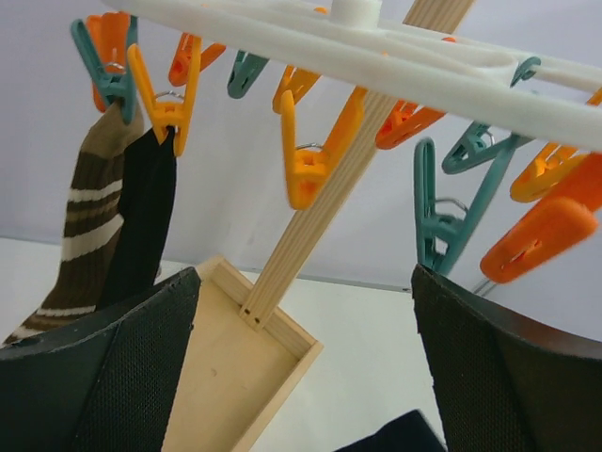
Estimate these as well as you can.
Q1. Looking at this photo, would you say the orange clip at (169, 116) is nearer to the camera than the surface at (482, 392)? Reply YES or NO.
A1. NO

Q2. What is the distance between the camera and the surface at (558, 419)?
A2. About 63 mm

Q3. Tell me the distance from the viewpoint to the surface at (212, 207).
A3. About 614 mm

Q4. Quick check: how far is the surface at (212, 207) from the orange clip at (169, 116)?
A4. About 446 mm

Q5. Need depth of the surface at (450, 185) from the camera.
A5. About 722 mm

Q6. Could you estimate how far the surface at (326, 185) is from the camera?
A6. About 450 mm

Q7. Give the 3D distance separating the surface at (482, 392) and the surface at (326, 185).
A7. About 373 mm

